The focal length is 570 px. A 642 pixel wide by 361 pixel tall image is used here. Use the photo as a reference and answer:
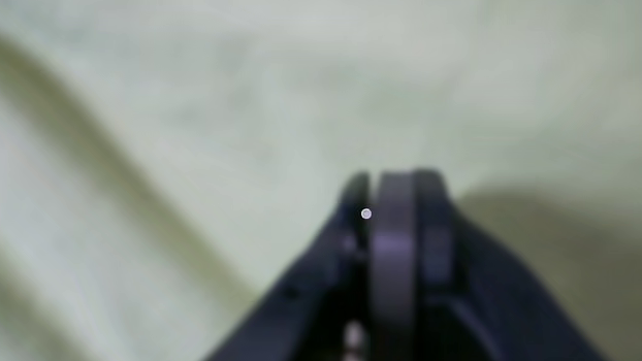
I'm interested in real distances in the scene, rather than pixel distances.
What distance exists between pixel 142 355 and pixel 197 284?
2.5 centimetres

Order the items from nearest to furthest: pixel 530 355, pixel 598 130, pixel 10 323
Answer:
1. pixel 530 355
2. pixel 598 130
3. pixel 10 323

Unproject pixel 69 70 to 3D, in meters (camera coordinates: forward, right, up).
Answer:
(0.179, -0.070, 0.030)

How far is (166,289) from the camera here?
0.158 m

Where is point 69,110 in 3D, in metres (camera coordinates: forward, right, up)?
(0.177, -0.070, 0.019)

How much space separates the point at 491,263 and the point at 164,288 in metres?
0.102

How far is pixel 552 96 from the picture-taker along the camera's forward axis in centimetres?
13.0

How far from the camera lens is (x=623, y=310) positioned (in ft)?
0.386

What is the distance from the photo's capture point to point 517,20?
5.34 inches

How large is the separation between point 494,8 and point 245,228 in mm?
84

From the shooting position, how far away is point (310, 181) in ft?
0.487

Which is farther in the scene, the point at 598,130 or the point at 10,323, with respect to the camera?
the point at 10,323

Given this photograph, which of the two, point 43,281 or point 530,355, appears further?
point 43,281

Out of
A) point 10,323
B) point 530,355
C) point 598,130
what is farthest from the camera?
point 10,323

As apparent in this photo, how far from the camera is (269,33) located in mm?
158

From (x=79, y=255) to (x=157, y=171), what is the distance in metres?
0.033

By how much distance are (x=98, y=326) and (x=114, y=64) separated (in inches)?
2.89

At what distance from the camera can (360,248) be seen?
0.304 ft

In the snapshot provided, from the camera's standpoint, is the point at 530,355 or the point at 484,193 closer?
the point at 530,355

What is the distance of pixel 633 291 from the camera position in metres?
0.118

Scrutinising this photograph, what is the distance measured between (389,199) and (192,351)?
3.35 inches

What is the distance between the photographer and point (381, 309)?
0.086m

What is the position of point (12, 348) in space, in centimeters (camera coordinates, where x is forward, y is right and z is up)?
(17.3, -8.8, -4.9)
